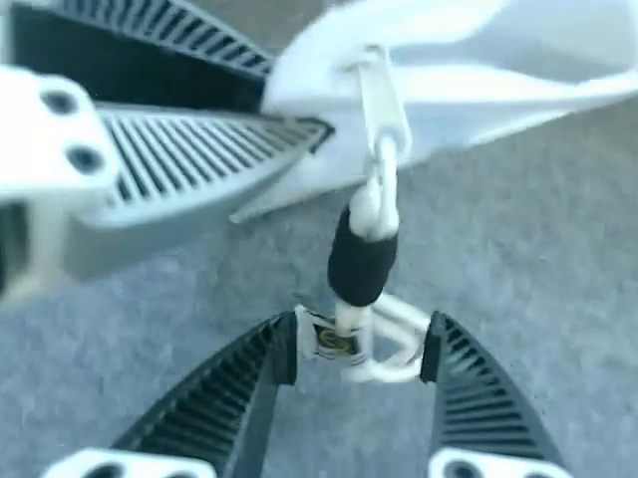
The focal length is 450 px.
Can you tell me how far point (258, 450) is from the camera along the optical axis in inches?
3.73

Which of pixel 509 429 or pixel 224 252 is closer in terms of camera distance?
pixel 509 429

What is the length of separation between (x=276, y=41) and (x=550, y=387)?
0.35 m

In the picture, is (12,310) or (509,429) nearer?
(509,429)

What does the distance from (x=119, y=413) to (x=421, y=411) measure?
14.1cm

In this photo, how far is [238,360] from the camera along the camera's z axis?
103mm

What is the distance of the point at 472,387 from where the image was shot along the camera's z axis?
0.10 metres

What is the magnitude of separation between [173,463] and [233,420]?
0.053ft

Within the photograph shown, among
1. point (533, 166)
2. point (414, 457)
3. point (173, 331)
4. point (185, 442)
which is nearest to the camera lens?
point (185, 442)

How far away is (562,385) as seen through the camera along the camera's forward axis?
223 millimetres

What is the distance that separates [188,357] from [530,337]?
177 millimetres

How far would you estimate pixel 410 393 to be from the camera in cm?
21.8

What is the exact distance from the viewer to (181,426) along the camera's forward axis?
8.3cm

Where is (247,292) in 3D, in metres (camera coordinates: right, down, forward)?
(-0.047, 0.029, 0.248)

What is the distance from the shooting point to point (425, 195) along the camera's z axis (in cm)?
29.6

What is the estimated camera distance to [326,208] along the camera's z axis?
0.29m

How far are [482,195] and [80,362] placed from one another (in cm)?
25.3

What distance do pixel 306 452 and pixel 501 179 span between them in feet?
0.70

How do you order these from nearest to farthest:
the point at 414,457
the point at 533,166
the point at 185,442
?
the point at 185,442
the point at 414,457
the point at 533,166

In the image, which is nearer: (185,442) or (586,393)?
(185,442)

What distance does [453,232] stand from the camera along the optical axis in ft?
0.91

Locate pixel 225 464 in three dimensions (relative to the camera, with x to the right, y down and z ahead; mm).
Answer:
(-18, 38, 76)

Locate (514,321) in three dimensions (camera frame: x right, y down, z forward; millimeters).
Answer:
(99, 44, 243)
